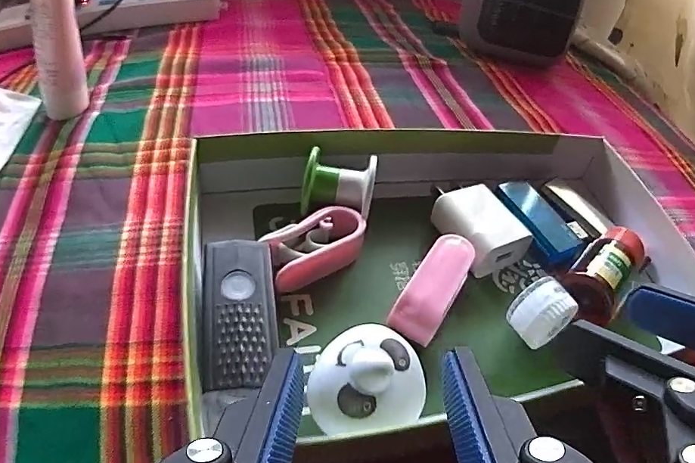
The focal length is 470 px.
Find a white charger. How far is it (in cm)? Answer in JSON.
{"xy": [470, 212], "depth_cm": 21.3}
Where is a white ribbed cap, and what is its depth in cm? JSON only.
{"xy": [541, 312], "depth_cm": 17.5}
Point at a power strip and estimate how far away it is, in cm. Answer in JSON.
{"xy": [188, 1], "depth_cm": 36.8}
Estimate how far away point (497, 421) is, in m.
0.09
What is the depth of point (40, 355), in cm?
15.0
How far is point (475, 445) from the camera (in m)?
0.08
